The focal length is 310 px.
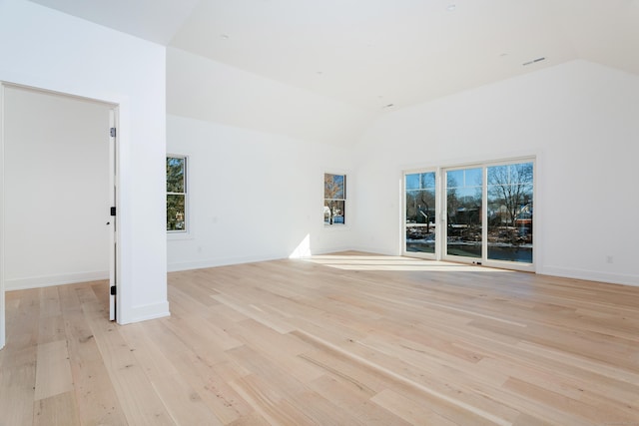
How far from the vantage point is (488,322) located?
10.1 feet

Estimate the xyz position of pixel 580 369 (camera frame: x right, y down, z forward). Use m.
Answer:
(1.83, 1.10, 2.17)

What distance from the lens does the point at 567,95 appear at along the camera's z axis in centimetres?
521

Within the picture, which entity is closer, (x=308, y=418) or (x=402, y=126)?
(x=308, y=418)

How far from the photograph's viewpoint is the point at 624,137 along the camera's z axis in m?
4.76

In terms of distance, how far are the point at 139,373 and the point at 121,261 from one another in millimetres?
1353

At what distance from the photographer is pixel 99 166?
17.0 ft

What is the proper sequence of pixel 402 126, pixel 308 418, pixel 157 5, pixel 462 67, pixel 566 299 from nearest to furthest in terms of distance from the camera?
pixel 308 418 → pixel 157 5 → pixel 566 299 → pixel 462 67 → pixel 402 126

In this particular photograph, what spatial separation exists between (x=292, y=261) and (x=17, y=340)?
469cm

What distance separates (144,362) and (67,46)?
2805mm

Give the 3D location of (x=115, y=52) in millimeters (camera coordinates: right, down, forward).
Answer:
(-1990, -1567, 3012)

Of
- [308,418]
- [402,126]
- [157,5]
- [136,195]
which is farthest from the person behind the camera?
[402,126]

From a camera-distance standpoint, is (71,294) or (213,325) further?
(71,294)

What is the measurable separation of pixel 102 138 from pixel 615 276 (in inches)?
338

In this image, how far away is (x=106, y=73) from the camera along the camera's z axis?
297 cm

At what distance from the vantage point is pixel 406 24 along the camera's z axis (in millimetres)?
3953

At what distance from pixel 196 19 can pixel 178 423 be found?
419cm

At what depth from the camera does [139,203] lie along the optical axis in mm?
3162

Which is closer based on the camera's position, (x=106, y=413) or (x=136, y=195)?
(x=106, y=413)

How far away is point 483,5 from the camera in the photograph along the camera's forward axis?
11.8 ft

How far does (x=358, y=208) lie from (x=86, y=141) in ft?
20.7

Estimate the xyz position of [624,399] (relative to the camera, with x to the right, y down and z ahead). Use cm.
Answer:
(180, 110, 182)

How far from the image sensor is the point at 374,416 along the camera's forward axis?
1667 mm
